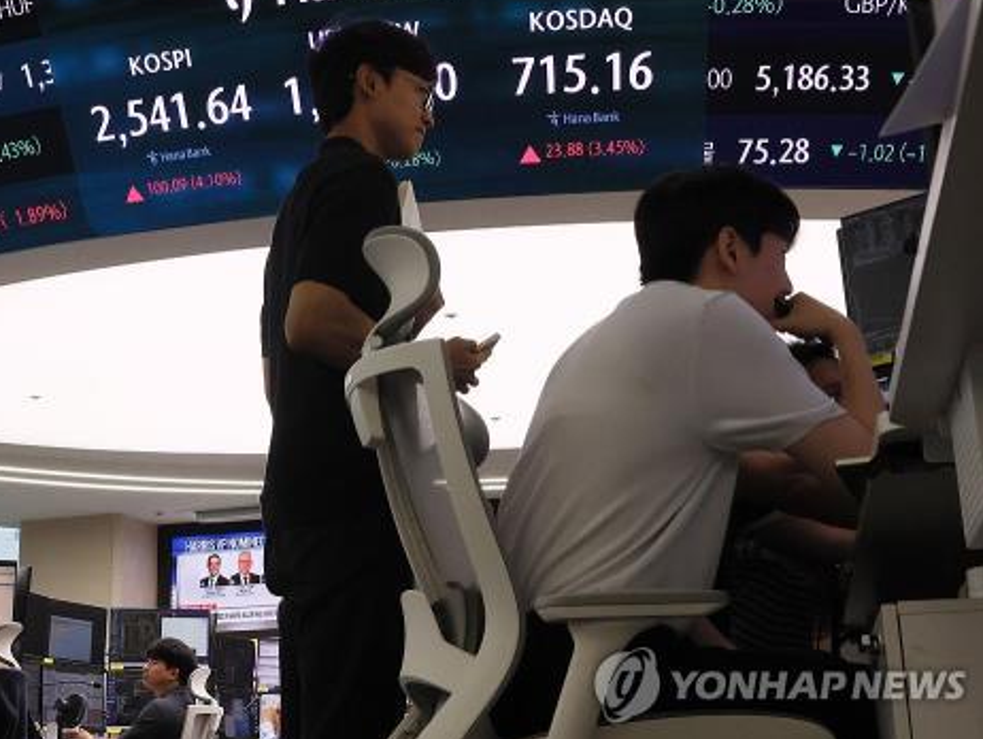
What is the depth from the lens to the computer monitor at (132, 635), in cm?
811.7
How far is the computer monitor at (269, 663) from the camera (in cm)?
889.1
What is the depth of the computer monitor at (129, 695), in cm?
788.7
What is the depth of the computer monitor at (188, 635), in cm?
850.8
